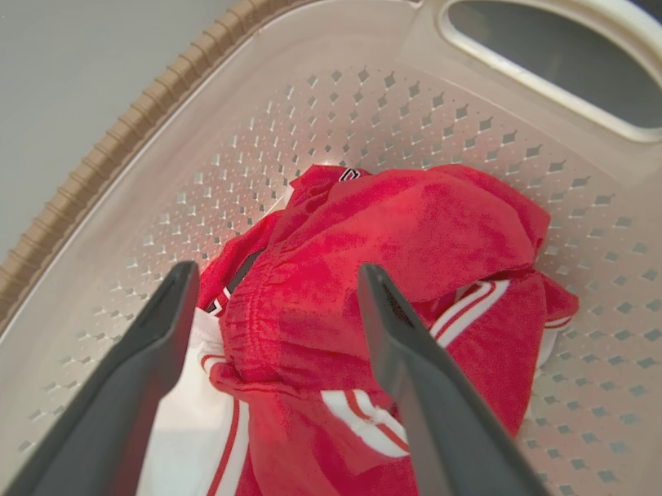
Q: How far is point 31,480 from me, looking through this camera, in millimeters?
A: ~48 millimeters.
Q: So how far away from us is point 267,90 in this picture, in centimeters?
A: ~18.0 centimeters.
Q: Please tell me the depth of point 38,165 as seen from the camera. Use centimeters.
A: ~30.3 centimeters.
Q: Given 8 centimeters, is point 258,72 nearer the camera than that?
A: Nope.
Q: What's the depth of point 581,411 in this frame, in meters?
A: ~0.217 meters.
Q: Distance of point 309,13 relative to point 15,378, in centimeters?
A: ~18.1 centimeters.
